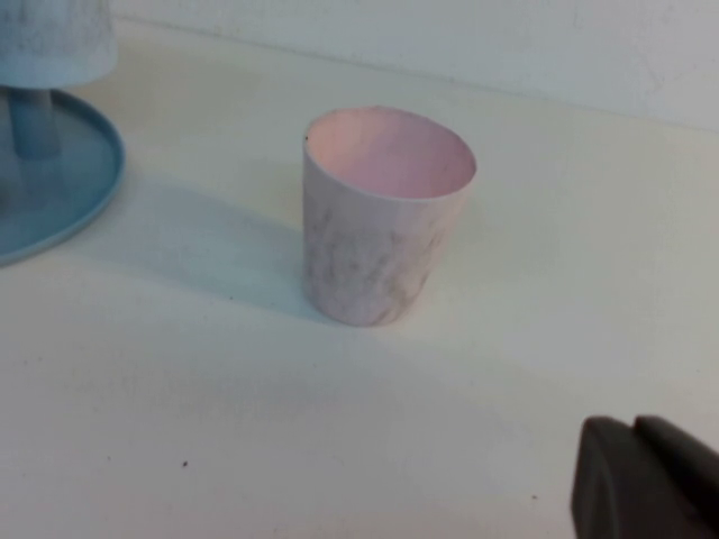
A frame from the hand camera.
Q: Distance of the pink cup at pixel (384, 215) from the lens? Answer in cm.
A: 26.5
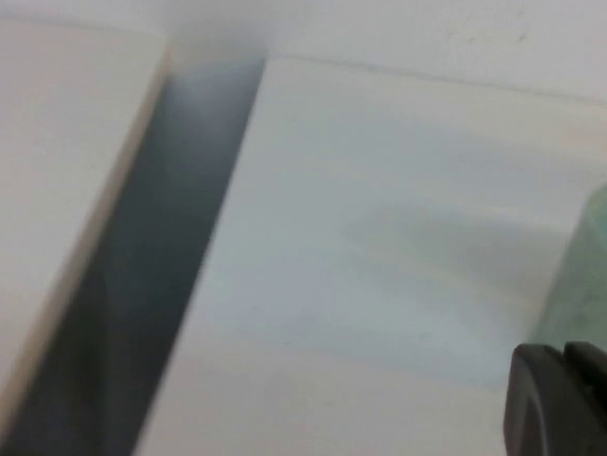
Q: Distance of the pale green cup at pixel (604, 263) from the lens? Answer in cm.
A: 28.6
